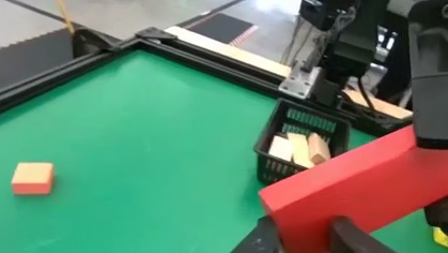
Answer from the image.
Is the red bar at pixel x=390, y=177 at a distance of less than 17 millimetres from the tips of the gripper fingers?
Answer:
Nope
